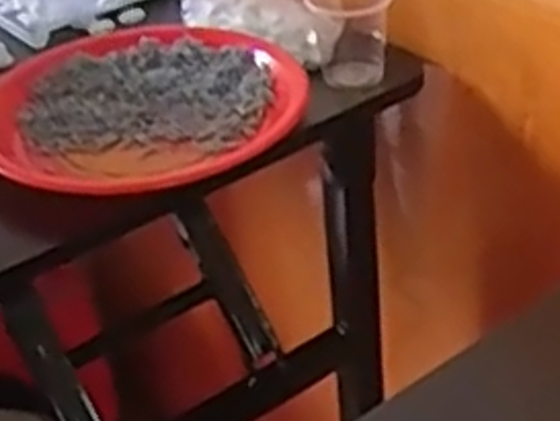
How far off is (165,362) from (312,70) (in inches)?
41.46

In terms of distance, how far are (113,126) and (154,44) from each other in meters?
0.117

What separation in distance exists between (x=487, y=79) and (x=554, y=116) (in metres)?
0.070

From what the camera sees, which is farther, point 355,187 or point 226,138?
point 355,187

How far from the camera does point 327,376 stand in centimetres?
99.0

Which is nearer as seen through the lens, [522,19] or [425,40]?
[522,19]

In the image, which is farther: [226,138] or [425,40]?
[425,40]

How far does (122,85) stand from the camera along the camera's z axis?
902 millimetres

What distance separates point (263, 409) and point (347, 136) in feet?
0.810

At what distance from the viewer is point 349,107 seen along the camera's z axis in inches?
33.58

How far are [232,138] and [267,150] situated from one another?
5.3cm

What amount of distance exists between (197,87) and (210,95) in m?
0.021

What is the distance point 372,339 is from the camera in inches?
39.83

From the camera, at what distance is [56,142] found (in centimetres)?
83.7

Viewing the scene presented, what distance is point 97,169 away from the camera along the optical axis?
2.691ft

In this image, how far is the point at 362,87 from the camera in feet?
2.927

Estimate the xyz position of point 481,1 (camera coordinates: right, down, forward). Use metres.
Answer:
(0.152, -0.158, 0.869)

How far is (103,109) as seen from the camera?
2.911 feet

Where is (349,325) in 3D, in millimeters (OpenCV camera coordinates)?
(61, 100, 1009)

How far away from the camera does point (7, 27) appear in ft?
3.388

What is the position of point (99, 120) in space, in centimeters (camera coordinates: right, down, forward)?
(-13.2, -6.6, 85.4)
